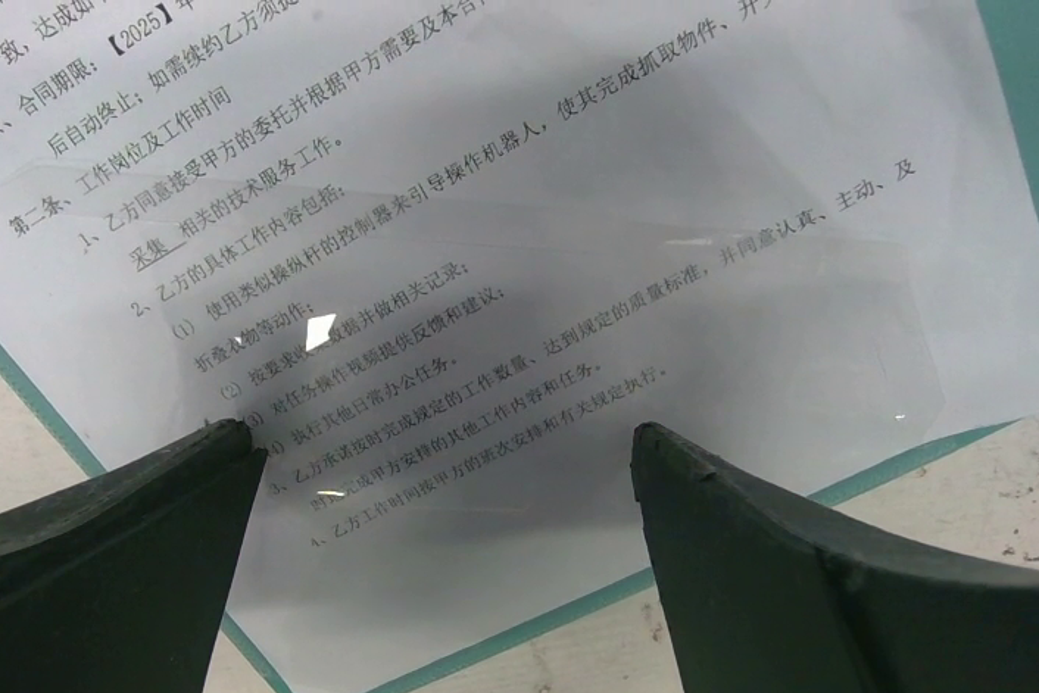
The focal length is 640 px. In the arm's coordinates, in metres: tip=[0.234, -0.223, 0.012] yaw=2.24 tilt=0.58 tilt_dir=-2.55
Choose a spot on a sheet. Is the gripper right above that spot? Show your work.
Sheet: pixel (454, 234)
Going straight down, the gripper lands at: (439, 427)
Offset right in the picture ≈ 0.004 m
Offset up in the picture ≈ 0.045 m
Picture right, in the arm's axes = (cos(yaw), sin(yaw)) = (cos(2.24), sin(2.24)) = (-0.620, 0.784)
Picture up, in the arm's axes = (-sin(yaw), cos(yaw)) = (-0.784, -0.620)
Move = offset right × picture right + offset up × picture up = 0.004 × (-0.620, 0.784) + 0.045 × (-0.784, -0.620) = (-0.038, -0.025) m
Target = tip + move = (0.234, -0.223) + (-0.038, -0.025) = (0.196, -0.248) m
Length of the move = √((-0.038)² + (-0.025)²) = 0.045 m
Lined up (within 0.02 m)? 0.045 ≥ 0.02, so no
